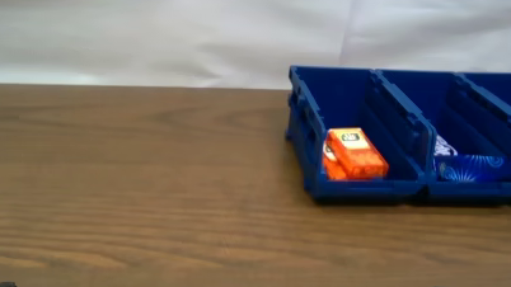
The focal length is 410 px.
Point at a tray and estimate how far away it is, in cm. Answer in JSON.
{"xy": [413, 189], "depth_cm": 36.9}
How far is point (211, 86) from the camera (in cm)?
61.6
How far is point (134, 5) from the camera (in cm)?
54.9
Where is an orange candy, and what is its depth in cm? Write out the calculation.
Pixel: (352, 151)
Opposite edges: (336, 128), (373, 177)
Size in the image = √((373 - 336)² + (177 - 128)²) = 61 px
Physical size ≈ 6.1 cm
Distance from the camera = focal length · physical size / size in the image = 410 · 6.1 / 61 = 41.0 cm
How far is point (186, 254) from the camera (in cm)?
33.1
